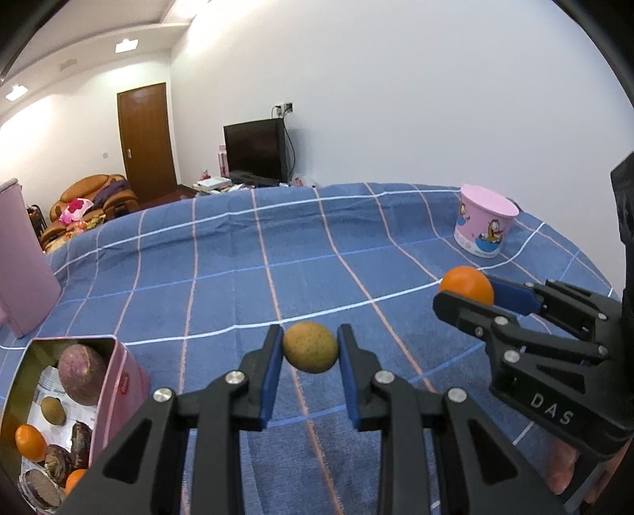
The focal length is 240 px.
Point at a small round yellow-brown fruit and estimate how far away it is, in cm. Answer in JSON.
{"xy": [309, 346], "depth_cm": 10.4}
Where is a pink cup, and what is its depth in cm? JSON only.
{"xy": [485, 215], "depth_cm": 26.4}
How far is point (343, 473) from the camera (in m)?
0.10
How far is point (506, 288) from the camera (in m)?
0.12
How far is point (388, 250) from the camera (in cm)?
31.1
